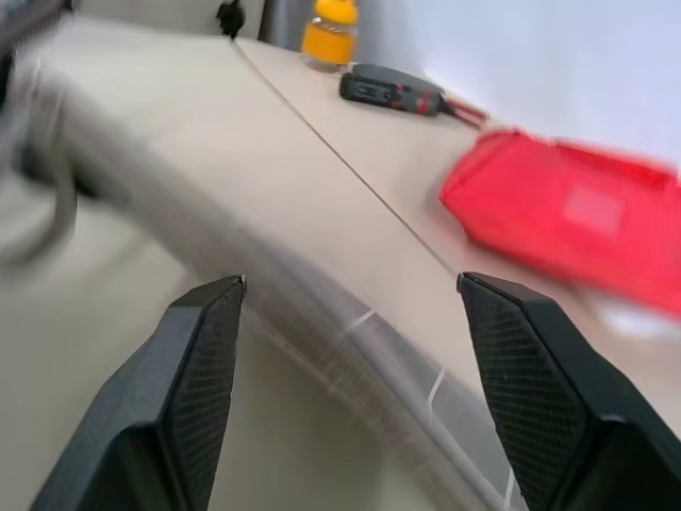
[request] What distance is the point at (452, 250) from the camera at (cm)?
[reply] 33.2cm.
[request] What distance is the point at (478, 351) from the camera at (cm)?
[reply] 9.4cm.
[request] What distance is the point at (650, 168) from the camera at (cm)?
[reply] 42.9cm.
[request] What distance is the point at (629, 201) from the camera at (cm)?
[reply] 34.9cm.
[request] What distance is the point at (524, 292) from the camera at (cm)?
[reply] 8.1cm.
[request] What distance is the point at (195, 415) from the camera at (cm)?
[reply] 6.6cm.
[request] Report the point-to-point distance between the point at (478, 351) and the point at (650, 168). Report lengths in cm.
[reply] 46.0cm.
